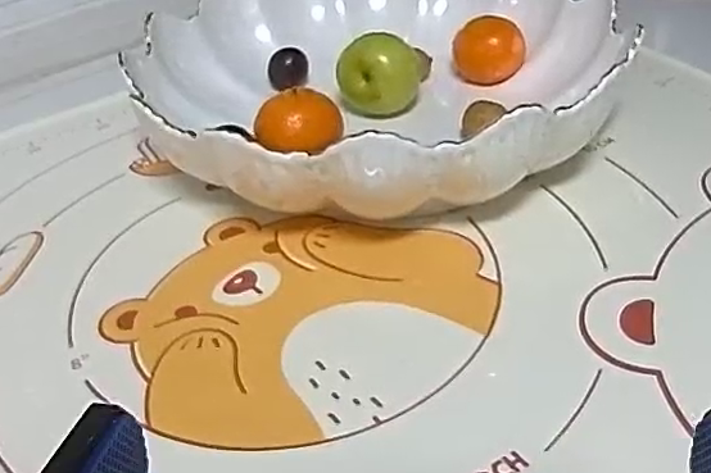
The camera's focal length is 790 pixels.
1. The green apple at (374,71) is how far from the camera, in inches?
about 17.5 in
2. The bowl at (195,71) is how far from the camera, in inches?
about 18.6 in
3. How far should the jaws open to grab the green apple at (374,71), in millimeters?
about 49 mm
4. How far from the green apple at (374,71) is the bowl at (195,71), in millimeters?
about 117 mm
